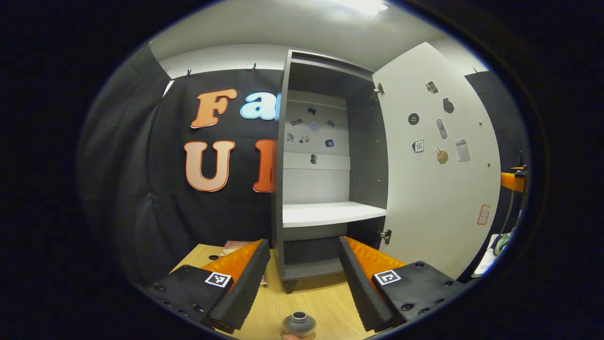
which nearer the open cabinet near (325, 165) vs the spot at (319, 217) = the spot at (319, 217)
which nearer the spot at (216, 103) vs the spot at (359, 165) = the spot at (359, 165)
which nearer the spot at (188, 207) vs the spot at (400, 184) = the spot at (400, 184)
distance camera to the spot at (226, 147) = 76.9cm
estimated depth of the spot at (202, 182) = 72.7cm
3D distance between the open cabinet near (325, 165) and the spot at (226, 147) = 55.6cm
